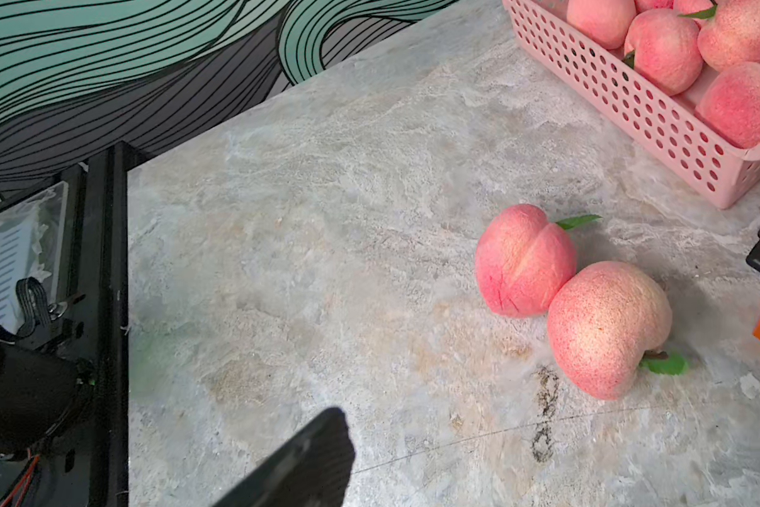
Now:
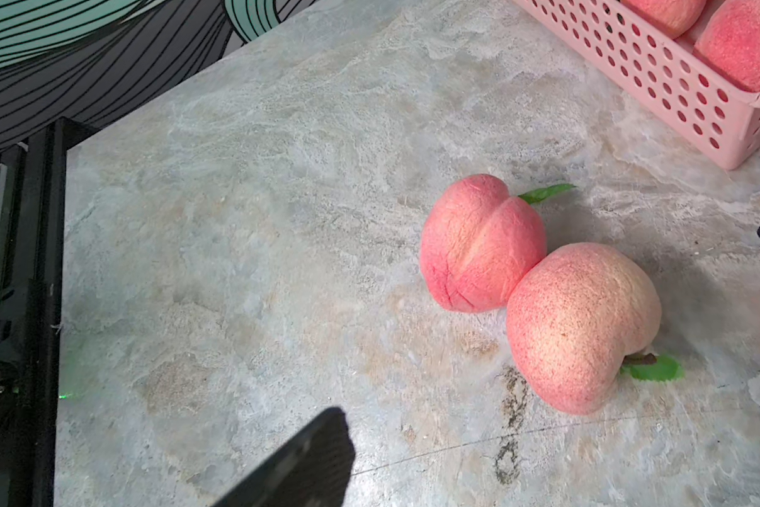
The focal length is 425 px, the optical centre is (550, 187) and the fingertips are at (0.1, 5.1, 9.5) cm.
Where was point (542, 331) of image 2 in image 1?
[582, 326]
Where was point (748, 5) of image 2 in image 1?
[739, 78]
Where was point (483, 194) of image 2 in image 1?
[530, 219]
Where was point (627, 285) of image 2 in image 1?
[648, 293]
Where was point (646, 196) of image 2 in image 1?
[654, 228]
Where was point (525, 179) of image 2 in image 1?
[552, 211]
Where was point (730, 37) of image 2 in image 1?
[728, 102]
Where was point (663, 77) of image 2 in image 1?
[670, 133]
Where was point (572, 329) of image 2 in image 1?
[607, 324]
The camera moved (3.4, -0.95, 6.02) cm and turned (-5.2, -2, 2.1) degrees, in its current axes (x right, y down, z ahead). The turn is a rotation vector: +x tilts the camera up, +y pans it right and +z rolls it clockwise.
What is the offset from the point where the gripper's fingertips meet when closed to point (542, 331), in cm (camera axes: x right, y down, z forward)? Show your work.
In image 1: (582, 326)
Lens distortion: small
Without the rotation = (582, 326) rotated by (5.2, 2, -2.1) degrees = (600, 283)
Parallax in x = 600 - 542 = 58 px
Pixels from centre = 600 - 550 = 50 px
Depth = (focal length * move right - pixels from centre * move ahead) / parallax = (425 * 3.4 - 50 * 6.02) / 58 = (1445 - 301) / 58 = 1144 / 58 = 19.7 cm
Right of the camera ~ -0.4 cm
Down from the camera ~ 6.2 cm
Offset = (right, down, depth) - fingertips = (-0.4, 6.2, 19.7) - (0.1, 5.1, 9.5) = (-0.5, 1.1, 10.2) cm
Between the fingers? no
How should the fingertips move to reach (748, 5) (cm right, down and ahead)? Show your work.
In image 1: (739, 78)
Lens distortion: small, but non-square pixels can throw off triangulation
Depth ~ 25.8 cm
Right of the camera ~ 12.0 cm
Down from the camera ~ -10.3 cm
Offset = (right, down, depth) - fingertips = (12.0, -10.3, 25.8) - (0.1, 5.1, 9.5) = (11.9, -15.4, 16.3) cm
Between the fingers? no
